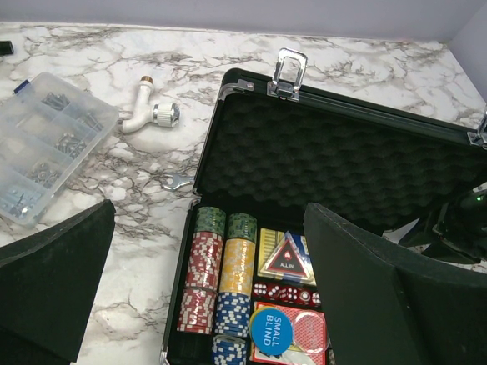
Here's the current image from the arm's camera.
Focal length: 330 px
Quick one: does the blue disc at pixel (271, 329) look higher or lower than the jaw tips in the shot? lower
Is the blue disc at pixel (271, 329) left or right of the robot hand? right
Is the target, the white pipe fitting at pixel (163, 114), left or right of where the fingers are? left
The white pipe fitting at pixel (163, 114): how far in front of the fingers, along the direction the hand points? around 30.9 cm
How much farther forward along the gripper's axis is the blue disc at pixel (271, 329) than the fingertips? around 1.9 cm
